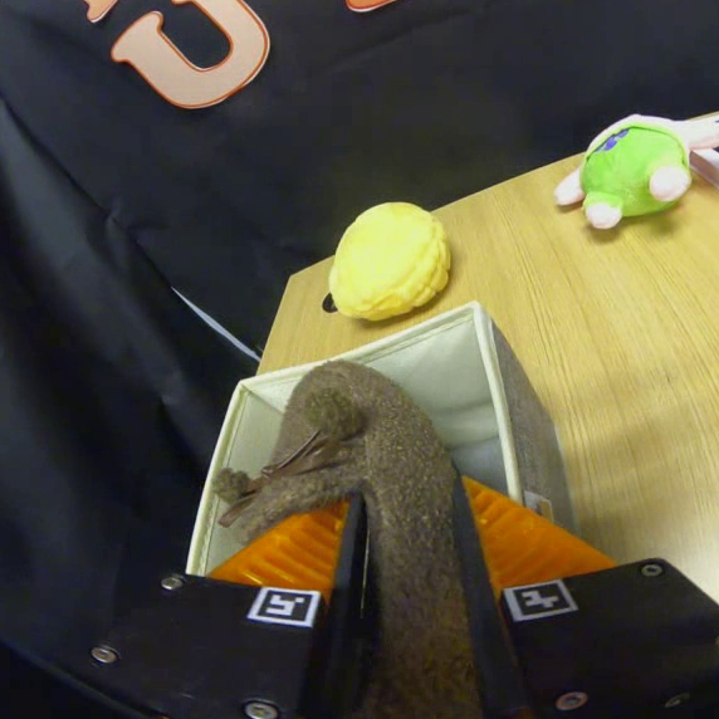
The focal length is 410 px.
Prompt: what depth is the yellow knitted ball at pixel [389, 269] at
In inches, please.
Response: about 18.2 in

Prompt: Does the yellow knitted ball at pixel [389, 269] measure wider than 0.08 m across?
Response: yes

